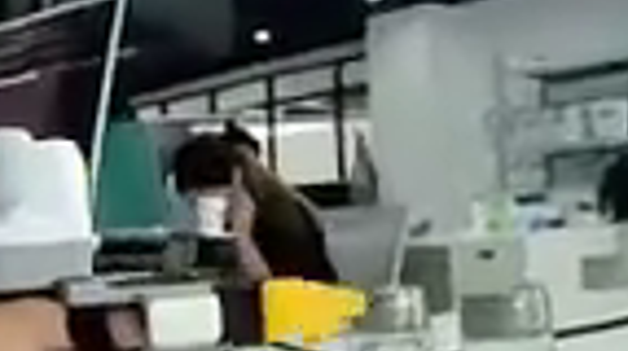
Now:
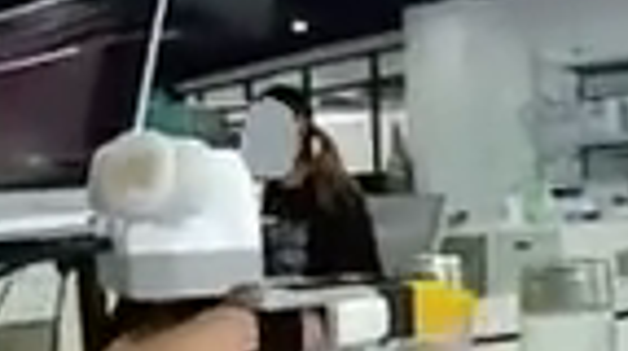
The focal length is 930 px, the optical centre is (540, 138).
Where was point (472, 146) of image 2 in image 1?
[435, 155]
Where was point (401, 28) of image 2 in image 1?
[364, 37]
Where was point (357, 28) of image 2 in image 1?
[321, 38]
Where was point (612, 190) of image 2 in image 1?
[576, 196]
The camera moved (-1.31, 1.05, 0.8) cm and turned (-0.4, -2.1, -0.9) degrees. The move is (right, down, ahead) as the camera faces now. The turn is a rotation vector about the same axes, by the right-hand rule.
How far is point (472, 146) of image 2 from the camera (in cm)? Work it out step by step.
Same point in image 1: (435, 155)
Lens distortion: small
Corrected for the turn = (435, 155) rotated by (0.4, 2.1, 0.9) degrees = (469, 147)
Parallax in x = 469 - 472 = -3 px, too small to triangulate
Estimated depth: about 596.7 cm
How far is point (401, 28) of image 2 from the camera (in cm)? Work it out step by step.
Same point in image 1: (364, 37)
Lens distortion: small
Corrected for the turn = (364, 37) rotated by (0.4, 2.1, 0.9) degrees = (401, 29)
Parallax in y = 29 - 28 = 1 px, too small to triangulate
Estimated depth: about 608.4 cm
